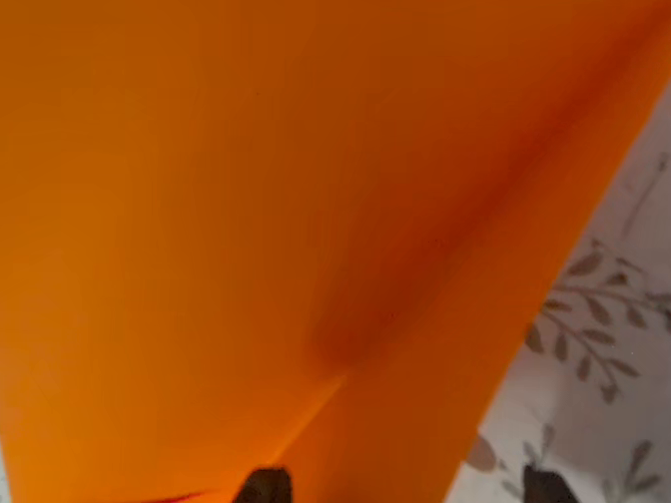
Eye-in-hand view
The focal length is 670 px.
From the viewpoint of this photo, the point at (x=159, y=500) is 13 cm away.
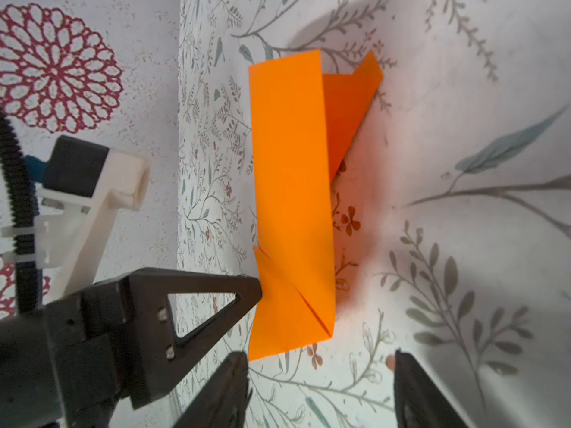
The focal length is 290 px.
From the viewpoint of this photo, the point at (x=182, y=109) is 46 cm away.
